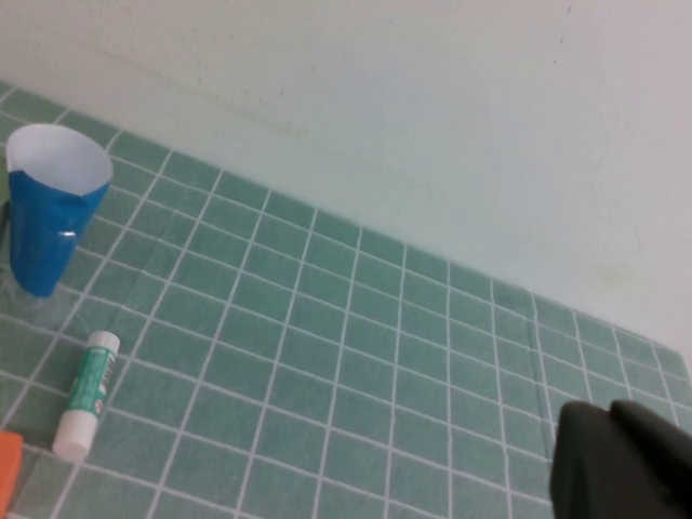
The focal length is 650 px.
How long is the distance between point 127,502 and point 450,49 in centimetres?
42.0

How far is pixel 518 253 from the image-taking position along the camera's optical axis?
2.219 ft

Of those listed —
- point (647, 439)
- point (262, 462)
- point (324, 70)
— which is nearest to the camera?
point (647, 439)

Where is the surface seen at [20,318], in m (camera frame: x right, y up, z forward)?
(-0.212, -0.034, 0.439)

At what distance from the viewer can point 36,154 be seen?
38.0 centimetres

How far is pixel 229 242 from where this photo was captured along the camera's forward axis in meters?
0.57

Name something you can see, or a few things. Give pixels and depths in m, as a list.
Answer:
- dark-blue cup [49,211]: 0.361 m
- glue stick [88,395]: 0.397 m
- pale wall [411,120]: 0.594 m
- green gridded table [325,358]: 0.520 m

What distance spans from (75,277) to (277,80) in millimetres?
245

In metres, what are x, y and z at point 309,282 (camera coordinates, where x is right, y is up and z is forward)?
(-0.025, -0.013, 0.576)

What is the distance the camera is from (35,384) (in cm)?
41.0

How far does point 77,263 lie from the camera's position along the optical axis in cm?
49.0

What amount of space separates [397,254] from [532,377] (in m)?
0.17

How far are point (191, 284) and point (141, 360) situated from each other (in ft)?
0.28

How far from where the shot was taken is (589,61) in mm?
543

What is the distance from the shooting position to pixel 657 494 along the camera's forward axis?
0.08m

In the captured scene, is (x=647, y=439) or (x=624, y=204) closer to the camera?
(x=647, y=439)

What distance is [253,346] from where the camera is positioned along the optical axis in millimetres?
501

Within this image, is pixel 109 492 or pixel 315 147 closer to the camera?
pixel 109 492
